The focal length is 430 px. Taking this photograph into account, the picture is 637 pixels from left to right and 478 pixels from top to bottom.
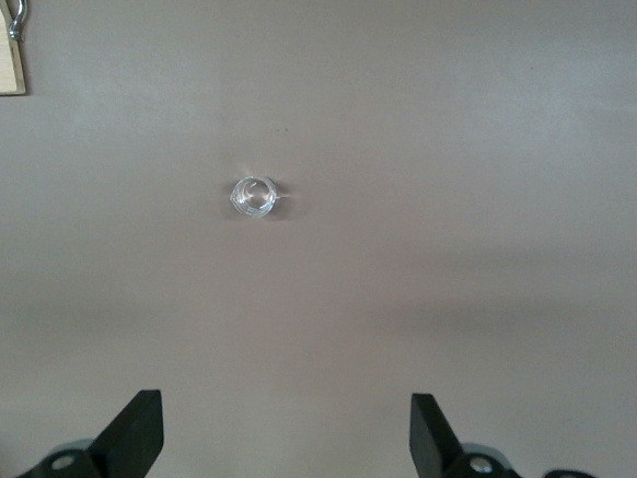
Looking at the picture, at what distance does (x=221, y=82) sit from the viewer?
52.3cm

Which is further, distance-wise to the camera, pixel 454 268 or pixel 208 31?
pixel 454 268

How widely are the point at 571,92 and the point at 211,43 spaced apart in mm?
449

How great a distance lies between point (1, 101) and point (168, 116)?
0.675 ft

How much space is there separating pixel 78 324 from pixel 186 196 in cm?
24.1

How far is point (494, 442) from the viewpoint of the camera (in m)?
0.626

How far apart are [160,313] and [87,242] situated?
13.5 centimetres

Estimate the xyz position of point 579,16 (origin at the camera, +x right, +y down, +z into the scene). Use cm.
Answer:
(31.5, -26.8, 51.3)

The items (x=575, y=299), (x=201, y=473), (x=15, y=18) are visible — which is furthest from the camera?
(x=201, y=473)

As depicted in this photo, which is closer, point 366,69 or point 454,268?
point 366,69

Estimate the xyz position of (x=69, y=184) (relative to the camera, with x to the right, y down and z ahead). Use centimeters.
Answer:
(-32.2, -7.1, 54.4)

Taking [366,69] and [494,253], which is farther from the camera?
[494,253]

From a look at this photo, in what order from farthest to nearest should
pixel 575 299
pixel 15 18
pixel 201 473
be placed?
pixel 201 473, pixel 575 299, pixel 15 18

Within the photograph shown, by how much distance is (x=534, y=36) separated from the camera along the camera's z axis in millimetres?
516

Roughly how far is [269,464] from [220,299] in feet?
0.888

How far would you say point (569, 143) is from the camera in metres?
0.542

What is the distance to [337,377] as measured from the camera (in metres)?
0.603

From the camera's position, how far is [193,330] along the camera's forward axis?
1.922 feet

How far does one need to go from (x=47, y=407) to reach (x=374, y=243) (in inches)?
20.85

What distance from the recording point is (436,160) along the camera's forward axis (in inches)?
21.42

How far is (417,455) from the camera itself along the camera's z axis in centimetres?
14.6

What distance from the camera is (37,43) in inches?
20.12

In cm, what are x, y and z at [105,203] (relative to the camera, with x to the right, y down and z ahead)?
(-27.8, -4.6, 55.0)
